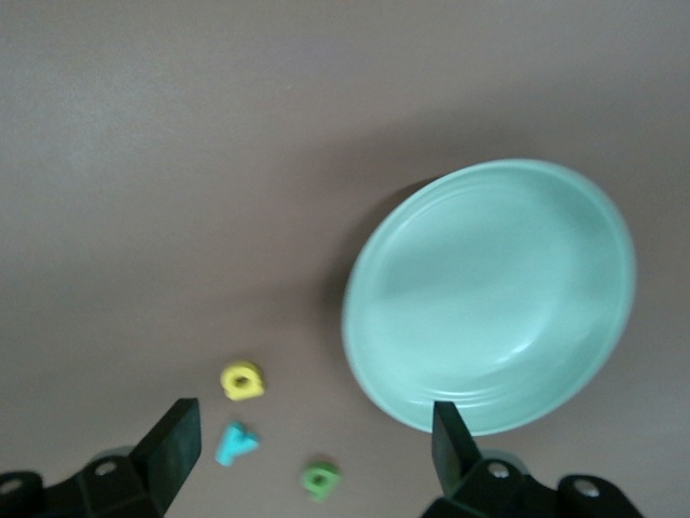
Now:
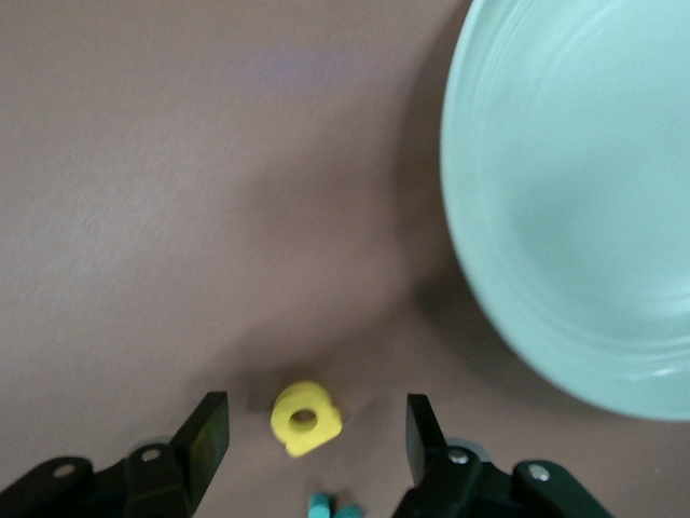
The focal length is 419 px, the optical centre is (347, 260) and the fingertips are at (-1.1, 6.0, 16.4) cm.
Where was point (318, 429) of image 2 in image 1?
[250, 389]
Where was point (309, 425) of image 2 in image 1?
[244, 386]
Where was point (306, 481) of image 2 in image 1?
[232, 414]
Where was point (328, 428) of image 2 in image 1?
[256, 391]
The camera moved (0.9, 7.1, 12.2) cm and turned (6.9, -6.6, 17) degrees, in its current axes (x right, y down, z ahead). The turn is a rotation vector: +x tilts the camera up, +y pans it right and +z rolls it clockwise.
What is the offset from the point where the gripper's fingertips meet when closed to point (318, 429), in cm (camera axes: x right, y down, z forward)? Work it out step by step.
Same point in image 1: (250, 389)
Lens distortion: small
With the camera's turn undone = (250, 389) rotated by (-6.9, 6.6, -17) degrees = (346, 460)
Shift in y = 460 - 429 = 31 px
Pixels from centre = 460 - 260 = 200 px
Depth = (focal length * move down - pixels from centre * move ahead) / shift = (419 * 7.1 - 200 * 12.2) / 31 = (2974.9 - 2440) / 31 = 534.9 / 31 = 17.3 cm
Right of the camera = (x - centre x) * depth / focal length = (318 - 347) * 17.3 / 419 = -1.2 cm
Down from the camera = (y - centre y) * depth / focal length = (429 - 260) * 17.3 / 419 = 7.0 cm
From the fingertips = (right, down, depth) - fingertips = (-1.2, 7.0, 17.3) - (-1.1, 6.0, 16.4) = (-0.1, 1.0, 0.9) cm
Between the fingers? maybe
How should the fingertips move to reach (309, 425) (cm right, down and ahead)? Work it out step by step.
Same point in image 1: (244, 386)
Lens distortion: small
With the camera's turn undone = (244, 386) rotated by (-6.9, 6.6, -17) degrees = (339, 459)
Shift in y = 459 - 425 = 34 px
Pixels from centre = 459 - 260 = 199 px
Depth = (focal length * move down - pixels from centre * move ahead) / shift = (419 * 7.1 - 199 * 12.2) / 34 = (2974.9 - 2427.8) / 34 = 547.1 / 34 = 16.1 cm
Right of the camera = (x - centre x) * depth / focal length = (309 - 347) * 16.1 / 419 = -1.5 cm
Down from the camera = (y - centre y) * depth / focal length = (425 - 260) * 16.1 / 419 = 6.3 cm
From the fingertips = (right, down, depth) - fingertips = (-1.5, 6.3, 16.1) - (-1.1, 6.0, 16.4) = (-0.4, 0.3, -0.3) cm
Between the fingers? yes
